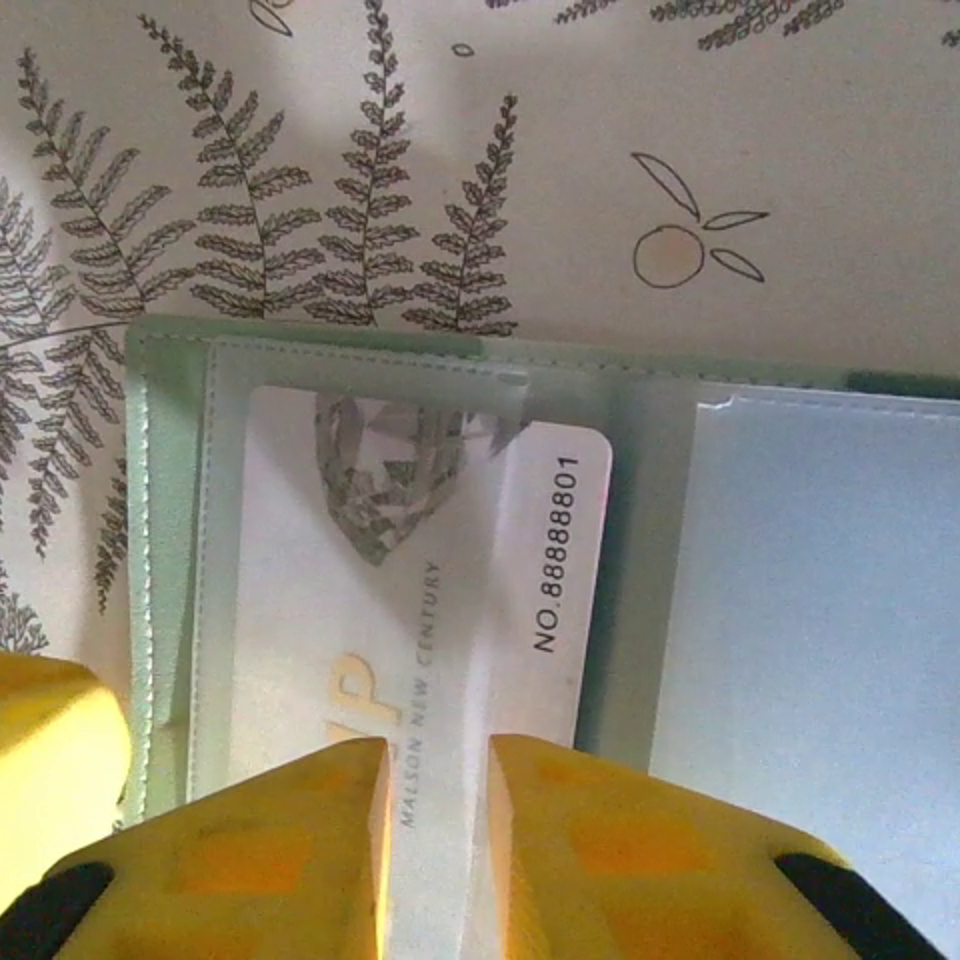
- the open card holder at (865, 641) horizontal offset from tool tip (m; count right as positive): +0.046
- the open card holder at (865, 641) z distance from camera (m): 0.083
- the open card holder at (865, 641) vertical displacement from TCP boresight, wrist camera (m; count up as positive): +0.021
